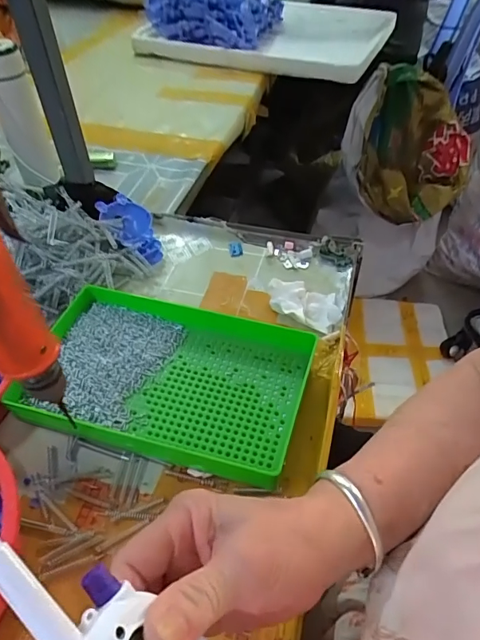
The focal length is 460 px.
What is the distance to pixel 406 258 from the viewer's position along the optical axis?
144.8 centimetres

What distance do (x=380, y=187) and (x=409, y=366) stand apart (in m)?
0.49

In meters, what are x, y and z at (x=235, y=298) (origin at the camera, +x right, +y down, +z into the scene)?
(-0.004, -0.024, 0.522)

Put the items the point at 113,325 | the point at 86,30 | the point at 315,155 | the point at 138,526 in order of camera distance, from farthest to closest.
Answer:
the point at 315,155
the point at 86,30
the point at 113,325
the point at 138,526

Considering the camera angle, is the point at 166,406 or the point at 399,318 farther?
the point at 399,318

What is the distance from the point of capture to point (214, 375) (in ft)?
1.41

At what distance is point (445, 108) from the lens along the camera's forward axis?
117.7 cm

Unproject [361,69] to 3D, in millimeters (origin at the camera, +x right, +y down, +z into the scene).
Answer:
(272, -555, 1044)

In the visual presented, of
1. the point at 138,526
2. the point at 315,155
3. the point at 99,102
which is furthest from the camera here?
the point at 315,155

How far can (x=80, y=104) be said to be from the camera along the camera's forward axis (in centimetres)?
125.9

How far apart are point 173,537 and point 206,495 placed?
0.093 feet

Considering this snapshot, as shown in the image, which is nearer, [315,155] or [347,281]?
[347,281]

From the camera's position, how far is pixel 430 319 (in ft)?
4.40

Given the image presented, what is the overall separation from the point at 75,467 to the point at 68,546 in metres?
0.07

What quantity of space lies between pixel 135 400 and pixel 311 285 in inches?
9.12

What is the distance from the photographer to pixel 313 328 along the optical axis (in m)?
0.48

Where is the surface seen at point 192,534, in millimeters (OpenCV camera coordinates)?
(-24, 110, 232)

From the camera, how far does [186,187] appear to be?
0.75 metres

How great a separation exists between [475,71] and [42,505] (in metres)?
2.14

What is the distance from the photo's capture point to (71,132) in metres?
0.53

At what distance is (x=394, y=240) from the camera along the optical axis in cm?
139.8

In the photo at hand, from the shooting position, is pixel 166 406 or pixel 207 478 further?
pixel 166 406

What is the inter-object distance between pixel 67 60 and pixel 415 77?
855 millimetres
